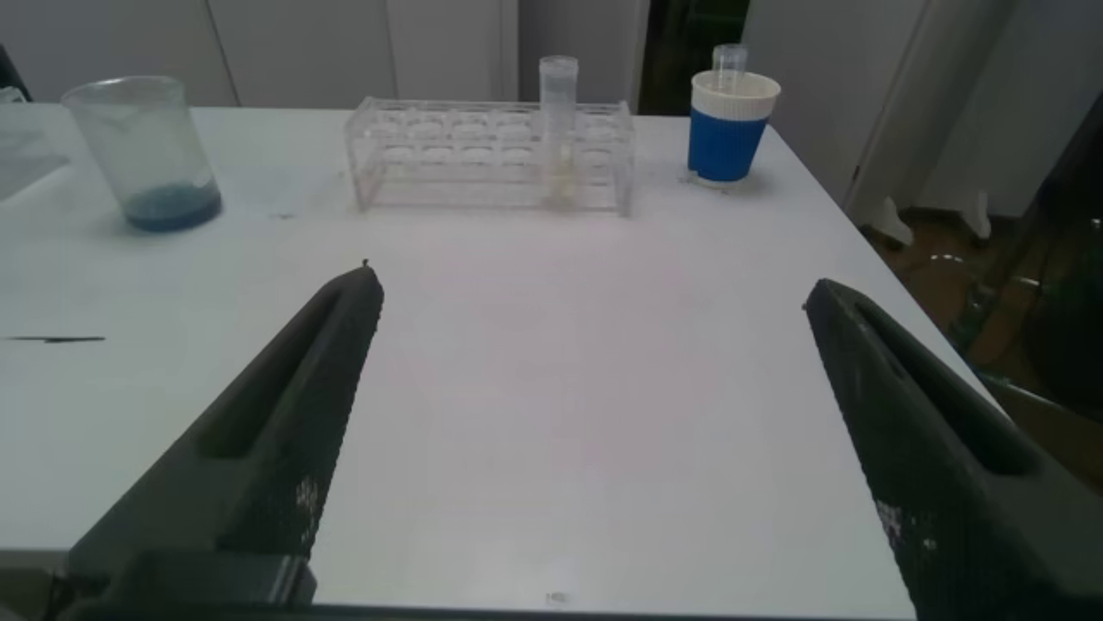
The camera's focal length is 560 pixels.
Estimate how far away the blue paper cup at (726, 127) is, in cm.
49.6
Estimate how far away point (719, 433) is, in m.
0.309
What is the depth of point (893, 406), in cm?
9.0
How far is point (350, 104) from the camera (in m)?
1.400
